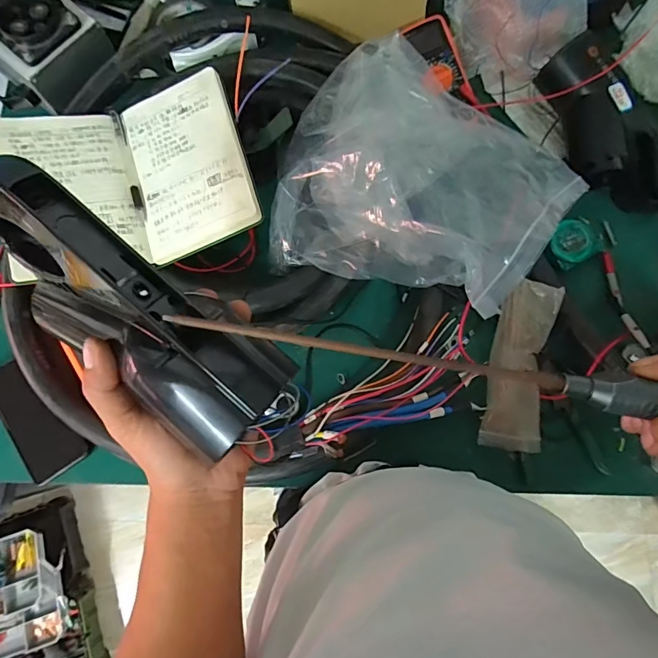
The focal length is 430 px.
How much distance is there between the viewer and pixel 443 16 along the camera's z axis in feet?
2.078

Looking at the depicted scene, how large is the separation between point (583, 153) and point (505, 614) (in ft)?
1.885

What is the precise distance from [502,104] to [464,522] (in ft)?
1.996

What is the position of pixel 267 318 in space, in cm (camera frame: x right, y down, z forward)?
(-7.4, -1.2, 51.9)

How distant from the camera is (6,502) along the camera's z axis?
2.765ft

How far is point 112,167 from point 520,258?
18.68 inches

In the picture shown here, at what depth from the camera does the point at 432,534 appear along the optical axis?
29.5 cm

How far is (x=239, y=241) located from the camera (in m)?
0.600

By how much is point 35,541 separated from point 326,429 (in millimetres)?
1057

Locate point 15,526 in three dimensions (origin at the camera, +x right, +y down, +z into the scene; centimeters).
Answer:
(-84.5, 53.3, 116.8)

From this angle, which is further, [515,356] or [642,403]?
[515,356]

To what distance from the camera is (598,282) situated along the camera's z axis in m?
0.575

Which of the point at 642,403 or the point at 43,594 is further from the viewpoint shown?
the point at 43,594

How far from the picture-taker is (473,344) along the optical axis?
21.78 inches

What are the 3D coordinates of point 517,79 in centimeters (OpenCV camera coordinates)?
(27.9, -37.0, 64.2)

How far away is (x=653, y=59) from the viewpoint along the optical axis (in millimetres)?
565

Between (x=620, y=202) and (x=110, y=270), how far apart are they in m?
0.642

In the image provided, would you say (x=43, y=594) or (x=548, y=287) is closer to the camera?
(x=548, y=287)

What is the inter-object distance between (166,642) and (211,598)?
0.110 feet

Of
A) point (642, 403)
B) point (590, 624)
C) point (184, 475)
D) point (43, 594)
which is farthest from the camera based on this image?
point (43, 594)

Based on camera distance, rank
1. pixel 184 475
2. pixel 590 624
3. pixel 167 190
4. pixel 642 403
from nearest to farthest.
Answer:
pixel 642 403
pixel 590 624
pixel 184 475
pixel 167 190

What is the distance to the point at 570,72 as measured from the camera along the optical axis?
58.2 cm

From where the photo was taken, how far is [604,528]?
1253mm
